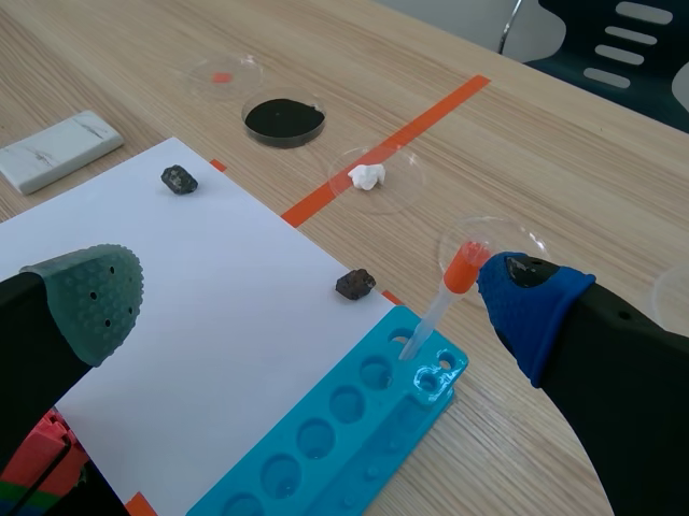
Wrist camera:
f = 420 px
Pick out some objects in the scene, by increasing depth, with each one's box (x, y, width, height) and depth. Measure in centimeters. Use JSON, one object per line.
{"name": "blue test tube rack", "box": [187, 306, 281, 210], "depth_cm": 24.2}
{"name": "dark rock", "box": [336, 269, 40, 31], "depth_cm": 31.3}
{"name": "white paper sheet", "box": [0, 139, 392, 377], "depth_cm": 31.5}
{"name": "dark rock", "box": [161, 164, 37, 31], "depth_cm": 36.9}
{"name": "clear petri dish", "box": [438, 216, 112, 91], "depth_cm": 37.0}
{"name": "white crumpled material", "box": [348, 164, 37, 26], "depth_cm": 38.7}
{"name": "clear petri dish", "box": [328, 146, 97, 68], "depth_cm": 40.8}
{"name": "petri dish with black powder", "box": [242, 88, 83, 60], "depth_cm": 45.4}
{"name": "small orange piece", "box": [212, 72, 21, 12], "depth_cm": 49.8}
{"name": "clear petri dish", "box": [187, 55, 76, 46], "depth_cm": 49.8}
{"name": "dark plastic chair", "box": [526, 0, 163, 132], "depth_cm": 87.3}

